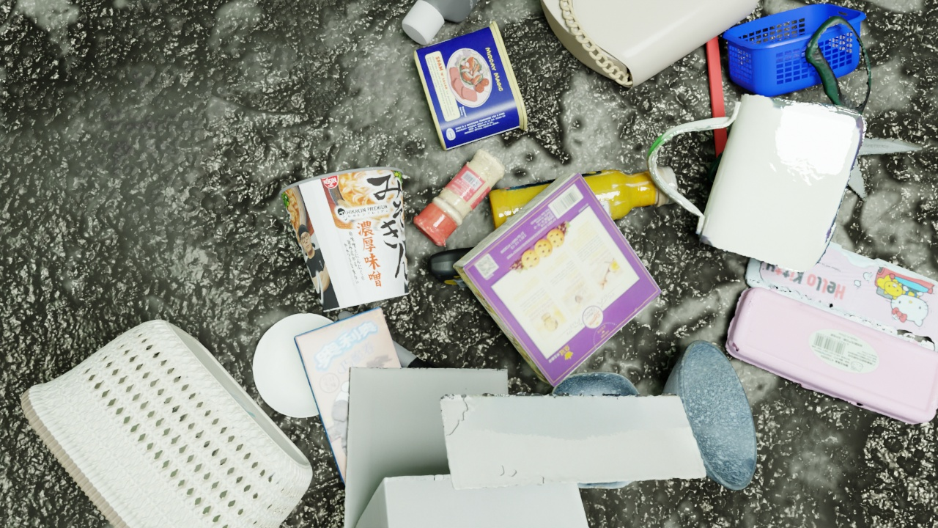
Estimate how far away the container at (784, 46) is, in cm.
68.3
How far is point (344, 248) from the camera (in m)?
0.608
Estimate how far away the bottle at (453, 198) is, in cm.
70.2
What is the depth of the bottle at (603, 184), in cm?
68.9
